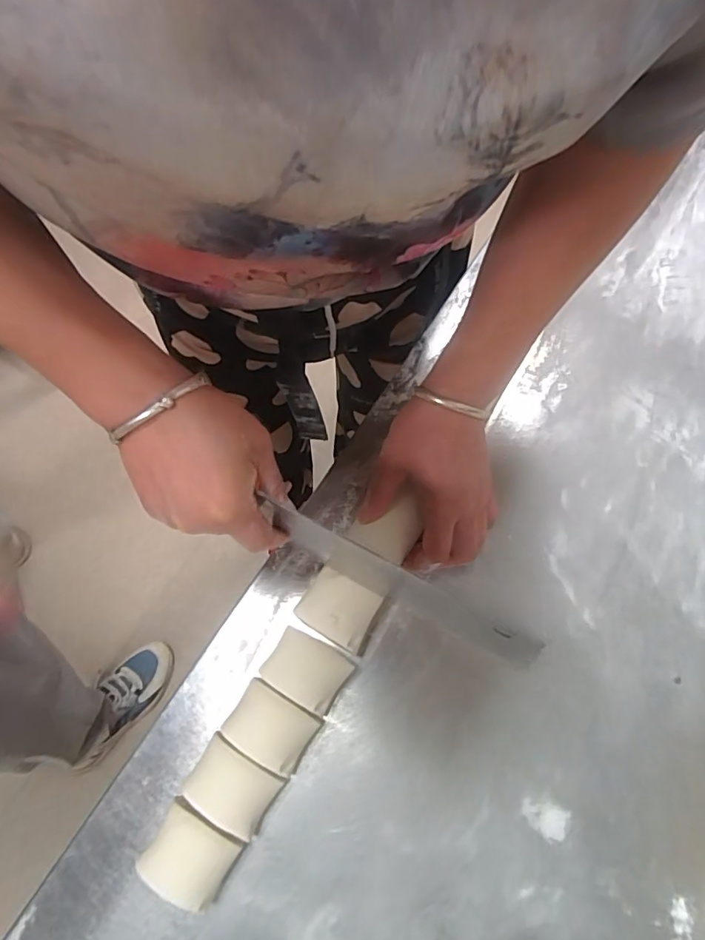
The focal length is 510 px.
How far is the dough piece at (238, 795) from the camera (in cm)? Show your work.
Opposite edges: (195, 765), (264, 815)
True span: about 5.6 cm
Span in the image = sqrt((264 - 195)^2 + (815 - 765)^2) = 85 px
Depth = focal length * true span / span in the image = 510 * 5.6 / 85 = 33.6 cm
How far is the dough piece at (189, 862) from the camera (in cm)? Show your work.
Opposite edges: (210, 825), (163, 900)
True span: about 5.5 cm
Span in the image = sqrt((210 - 163)^2 + (900 - 825)^2) = 89 px
Depth = focal length * true span / span in the image = 510 * 5.5 / 89 = 31.5 cm
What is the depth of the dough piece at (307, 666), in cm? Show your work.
Opposite edges: (274, 648), (340, 690)
True span: about 5.6 cm
Span in the image = sqrt((340 - 274)^2 + (690 - 648)^2) = 78 px
Depth = focal length * true span / span in the image = 510 * 5.6 / 78 = 36.6 cm
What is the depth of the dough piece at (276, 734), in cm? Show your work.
Opposite edges: (236, 707), (305, 753)
True span: about 5.7 cm
Span in the image = sqrt((305 - 236)^2 + (753 - 707)^2) = 83 px
Depth = focal length * true span / span in the image = 510 * 5.7 / 83 = 35.0 cm
